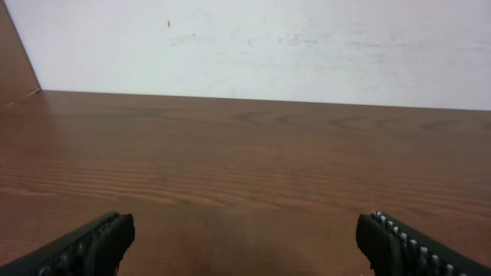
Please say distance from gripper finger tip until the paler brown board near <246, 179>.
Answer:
0.276 meters from the fingertips.
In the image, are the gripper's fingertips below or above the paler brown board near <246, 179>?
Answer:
In the image, the gripper's fingertips are below the paler brown board near <246, 179>.
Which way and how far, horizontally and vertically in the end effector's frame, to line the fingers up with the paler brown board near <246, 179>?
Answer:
The gripper should go 0.001 meters to the left and 0.145 meters down.
